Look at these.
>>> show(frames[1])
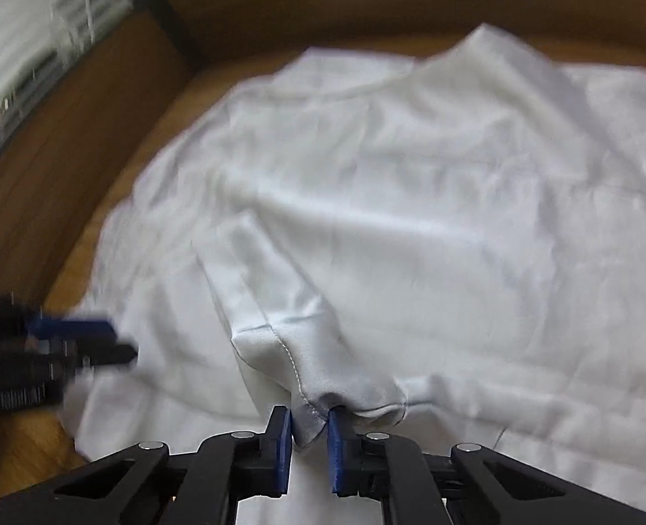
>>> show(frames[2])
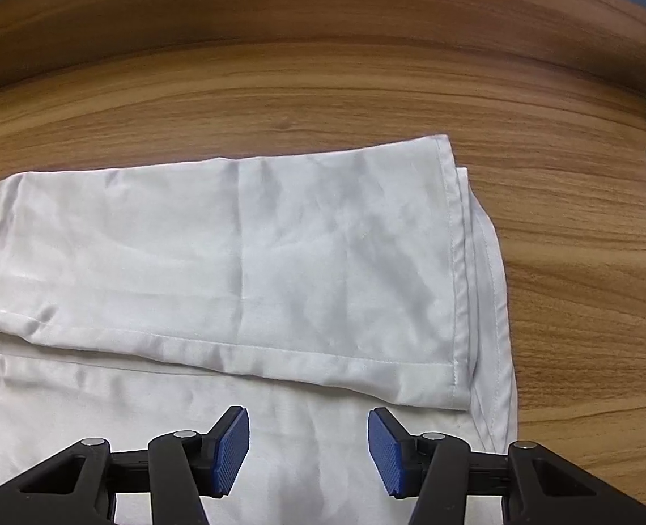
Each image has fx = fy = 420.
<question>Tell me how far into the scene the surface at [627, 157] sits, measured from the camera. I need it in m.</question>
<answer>Estimated at 0.347 meters.</answer>
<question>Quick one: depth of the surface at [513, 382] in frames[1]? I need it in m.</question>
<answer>I'd estimate 0.179 meters.</answer>
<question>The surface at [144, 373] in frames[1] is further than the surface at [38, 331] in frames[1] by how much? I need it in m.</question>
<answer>The surface at [144, 373] in frames[1] sits 0.058 meters further back.</answer>
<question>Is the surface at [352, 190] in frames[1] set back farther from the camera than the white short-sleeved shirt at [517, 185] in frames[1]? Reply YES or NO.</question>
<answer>YES.</answer>
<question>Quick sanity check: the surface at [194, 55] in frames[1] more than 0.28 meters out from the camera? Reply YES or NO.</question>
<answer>YES.</answer>
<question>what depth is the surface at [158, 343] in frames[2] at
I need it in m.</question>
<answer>The depth is 0.230 meters.</answer>
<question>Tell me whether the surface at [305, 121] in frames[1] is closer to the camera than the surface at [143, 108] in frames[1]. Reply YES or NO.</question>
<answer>YES.</answer>
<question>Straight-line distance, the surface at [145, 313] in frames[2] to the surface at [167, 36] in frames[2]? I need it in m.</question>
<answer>About 0.332 meters apart.</answer>
